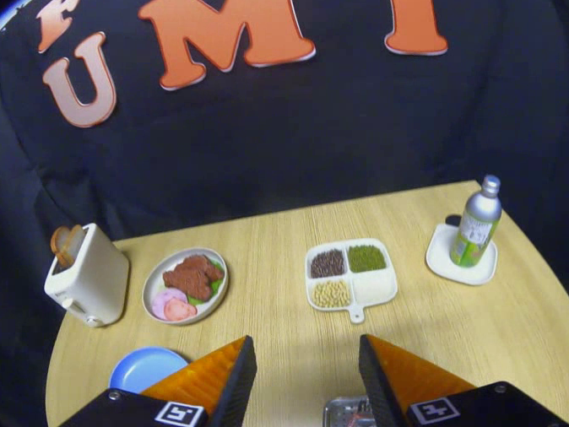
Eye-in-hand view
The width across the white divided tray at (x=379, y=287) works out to 160 mm.
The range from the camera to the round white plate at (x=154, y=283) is 536 mm.
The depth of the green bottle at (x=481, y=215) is 345 mm.
